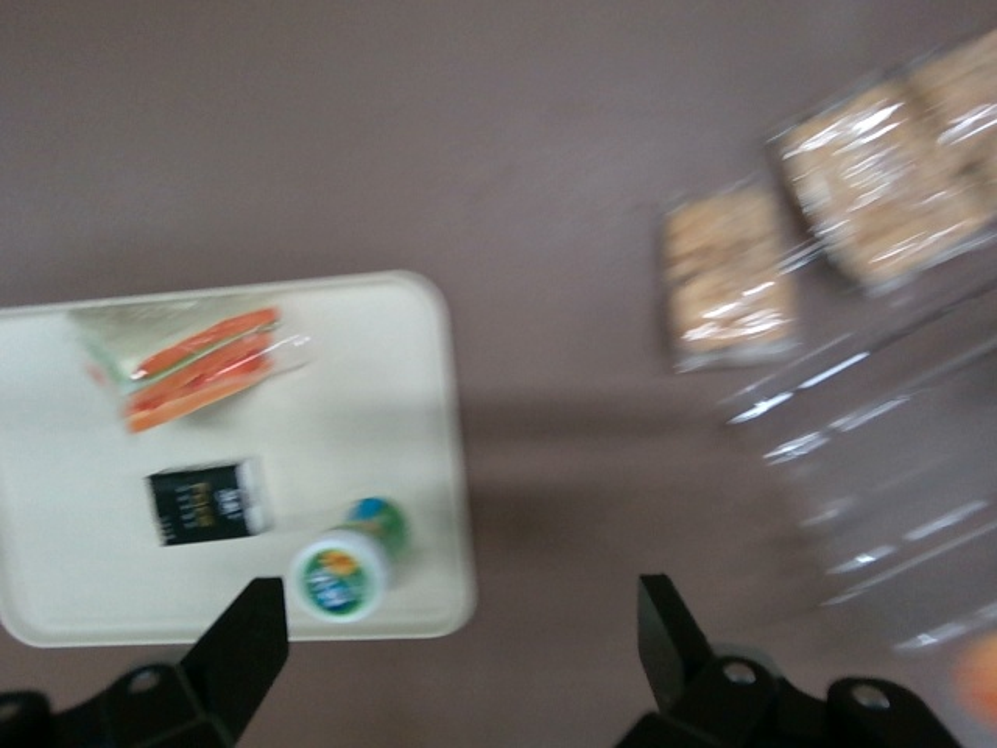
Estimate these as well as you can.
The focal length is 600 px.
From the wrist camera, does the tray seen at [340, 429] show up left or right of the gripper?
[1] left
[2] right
[1]
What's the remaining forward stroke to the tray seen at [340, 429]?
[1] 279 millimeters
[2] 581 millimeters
[1]
